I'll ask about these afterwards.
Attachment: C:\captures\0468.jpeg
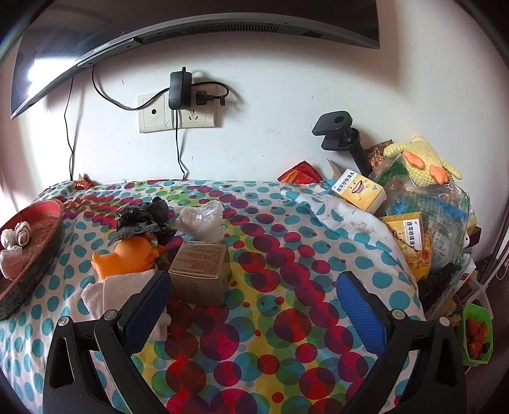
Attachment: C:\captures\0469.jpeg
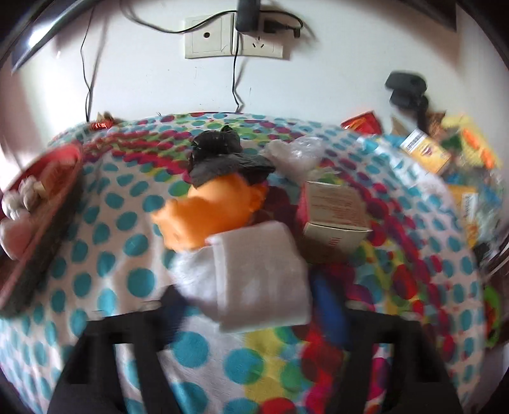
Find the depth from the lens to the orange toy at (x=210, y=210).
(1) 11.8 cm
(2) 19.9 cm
(1) 11.8 cm

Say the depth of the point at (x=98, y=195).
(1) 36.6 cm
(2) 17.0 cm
(2) 17.0 cm

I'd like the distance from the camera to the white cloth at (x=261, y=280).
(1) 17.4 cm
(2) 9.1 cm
(2) 9.1 cm

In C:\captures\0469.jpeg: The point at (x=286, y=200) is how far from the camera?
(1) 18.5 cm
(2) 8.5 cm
(1) 18.5 cm

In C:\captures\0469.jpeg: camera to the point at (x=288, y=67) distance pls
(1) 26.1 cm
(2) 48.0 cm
(1) 26.1 cm

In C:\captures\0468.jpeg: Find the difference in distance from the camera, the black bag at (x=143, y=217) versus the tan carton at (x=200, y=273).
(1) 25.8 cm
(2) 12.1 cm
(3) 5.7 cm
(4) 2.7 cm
(3) 5.7 cm

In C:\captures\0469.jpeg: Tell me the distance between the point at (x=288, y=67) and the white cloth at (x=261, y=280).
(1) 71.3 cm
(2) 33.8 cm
(2) 33.8 cm

